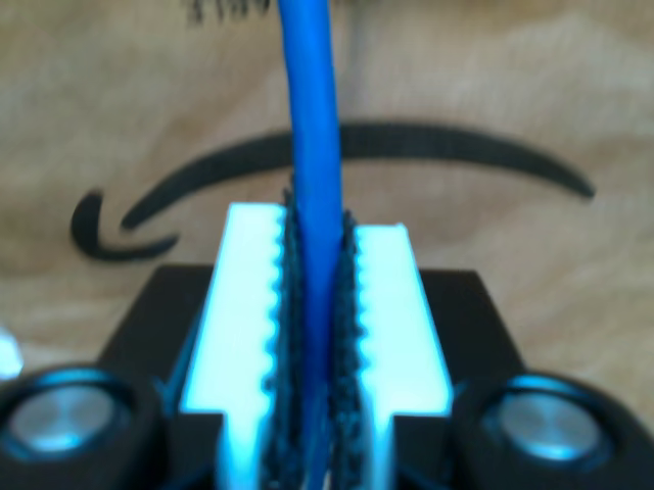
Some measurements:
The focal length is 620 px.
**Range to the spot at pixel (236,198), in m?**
The spot at pixel (236,198) sits about 0.286 m away.

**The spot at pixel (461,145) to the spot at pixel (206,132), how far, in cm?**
Somewhere around 11.0 cm.

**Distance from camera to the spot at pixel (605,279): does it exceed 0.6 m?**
No.

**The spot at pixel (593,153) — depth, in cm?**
Its depth is about 27.3 cm.

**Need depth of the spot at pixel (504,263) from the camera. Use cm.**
Looks like 30.9 cm.

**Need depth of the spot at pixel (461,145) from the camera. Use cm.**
It's 27.1 cm away.

